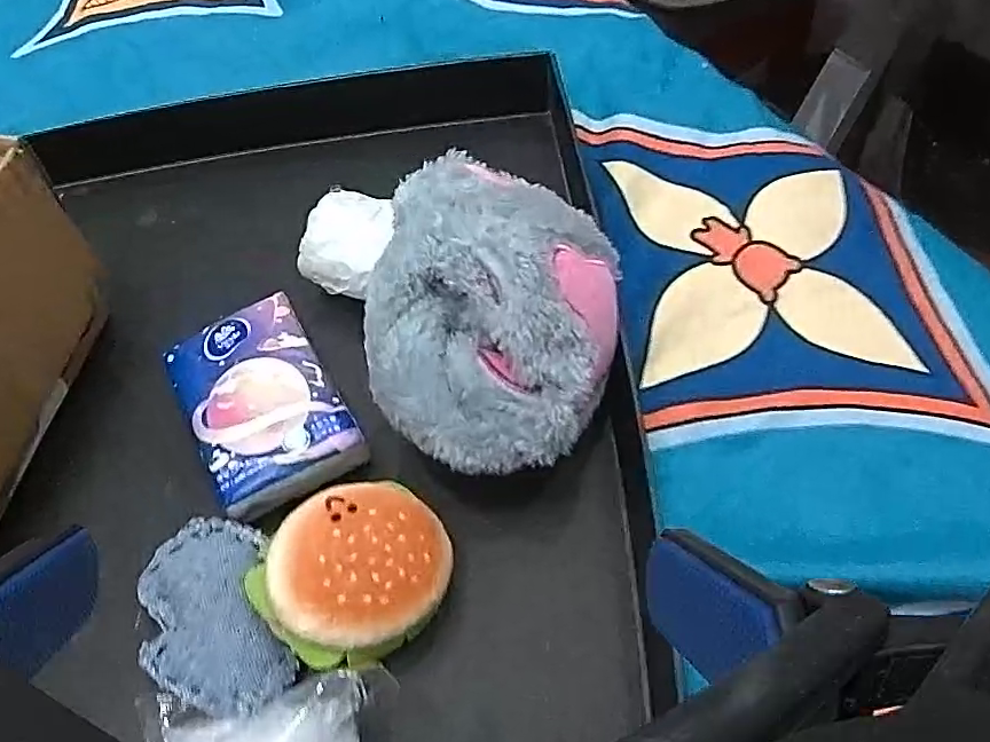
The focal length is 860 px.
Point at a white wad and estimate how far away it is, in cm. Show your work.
Location: (342, 247)
Endpoints: (329, 294), (360, 193)
Size in the image = √((360 - 329)² + (294 - 193)²) = 106 px
Physical size ≈ 4.0 cm
Depth = focal length × physical size / size in the image = 860 × 4.0 / 106 = 32.5 cm
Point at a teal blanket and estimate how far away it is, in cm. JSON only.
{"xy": [809, 229], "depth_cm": 31.0}
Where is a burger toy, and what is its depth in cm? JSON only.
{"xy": [359, 574], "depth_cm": 23.2}
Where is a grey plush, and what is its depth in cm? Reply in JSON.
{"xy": [490, 328], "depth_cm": 23.6}
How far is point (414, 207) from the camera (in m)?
0.255
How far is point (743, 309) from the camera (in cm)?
29.8
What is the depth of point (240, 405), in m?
0.283
